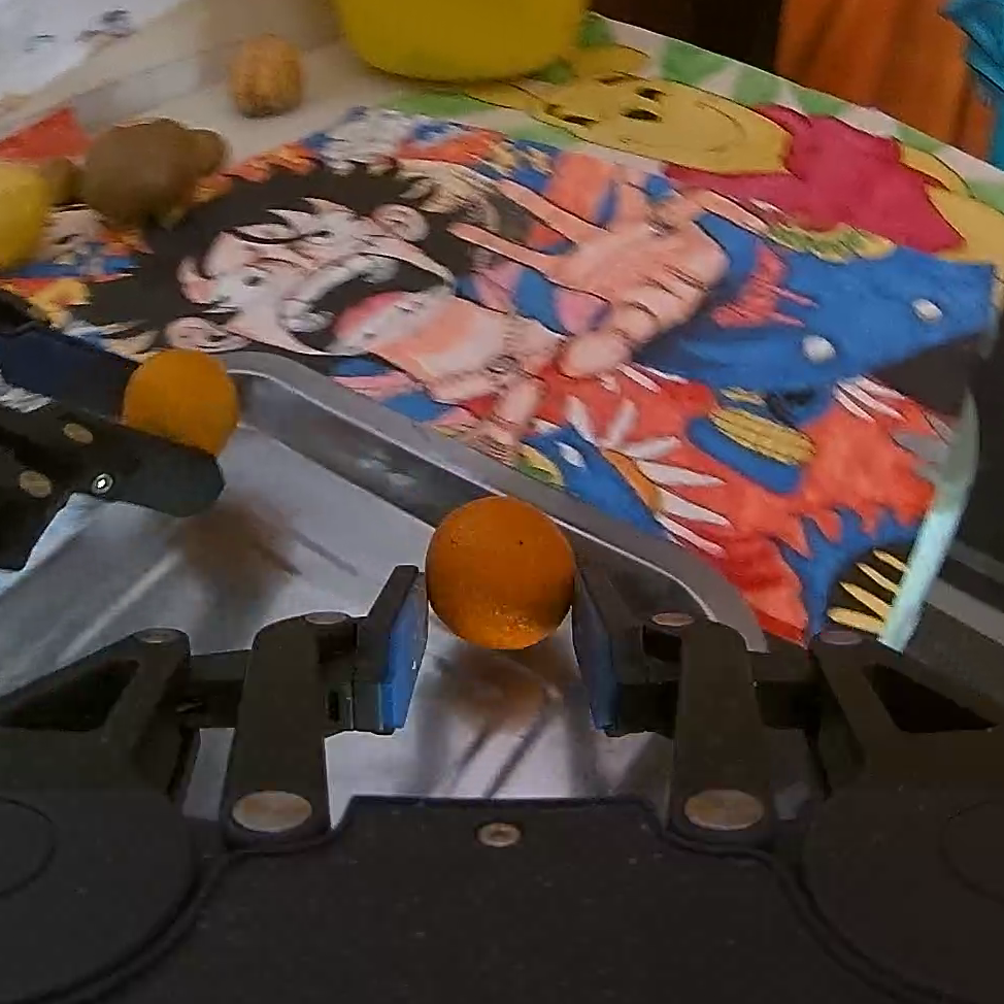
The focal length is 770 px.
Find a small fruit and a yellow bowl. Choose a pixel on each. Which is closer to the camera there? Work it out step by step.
Small fruit: pixel (499, 560), depth ~ 13.7 cm
Yellow bowl: pixel (488, 11), depth ~ 42.3 cm
Depths: 13.7 < 42.3
Closer to the camera: small fruit
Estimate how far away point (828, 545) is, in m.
0.206
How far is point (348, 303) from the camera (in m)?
0.297
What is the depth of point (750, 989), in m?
0.037
